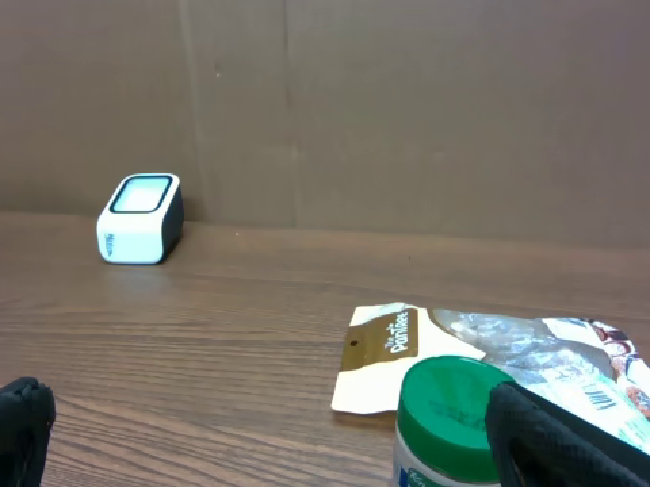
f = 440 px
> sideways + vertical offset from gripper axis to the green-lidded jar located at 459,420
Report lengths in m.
right 0.09 m and down 0.10 m
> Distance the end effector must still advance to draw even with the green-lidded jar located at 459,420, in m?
0.09 m
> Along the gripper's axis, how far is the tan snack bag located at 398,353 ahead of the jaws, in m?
0.20 m
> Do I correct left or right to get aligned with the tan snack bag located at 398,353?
right
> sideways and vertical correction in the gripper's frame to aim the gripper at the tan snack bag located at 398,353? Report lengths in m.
right 0.09 m and down 0.15 m
